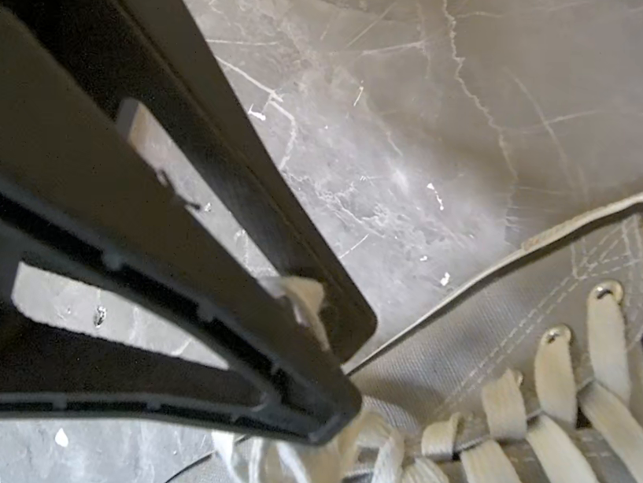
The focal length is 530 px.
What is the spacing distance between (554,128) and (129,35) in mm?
157

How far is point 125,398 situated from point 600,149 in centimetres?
16.8

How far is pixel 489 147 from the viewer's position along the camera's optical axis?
0.203m

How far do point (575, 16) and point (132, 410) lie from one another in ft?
0.651

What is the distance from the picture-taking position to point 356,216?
223mm

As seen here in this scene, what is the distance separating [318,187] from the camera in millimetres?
236

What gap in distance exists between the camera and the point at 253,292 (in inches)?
3.19

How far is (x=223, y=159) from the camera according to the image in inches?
3.75

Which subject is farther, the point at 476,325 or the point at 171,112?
the point at 476,325

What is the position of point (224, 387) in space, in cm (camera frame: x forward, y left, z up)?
(9.6, 1.7, -2.4)

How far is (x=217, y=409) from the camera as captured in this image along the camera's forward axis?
9.4cm

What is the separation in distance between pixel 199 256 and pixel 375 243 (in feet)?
0.479

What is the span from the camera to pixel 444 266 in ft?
0.656

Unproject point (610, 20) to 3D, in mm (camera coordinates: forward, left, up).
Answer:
(194, -105, 75)

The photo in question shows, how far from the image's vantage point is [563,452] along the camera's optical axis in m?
0.125

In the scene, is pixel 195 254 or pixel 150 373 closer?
pixel 195 254

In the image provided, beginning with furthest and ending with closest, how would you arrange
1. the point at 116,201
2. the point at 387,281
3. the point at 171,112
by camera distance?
the point at 387,281 > the point at 171,112 > the point at 116,201

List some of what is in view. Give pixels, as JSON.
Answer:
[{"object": "laces", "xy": [285, 466]}]
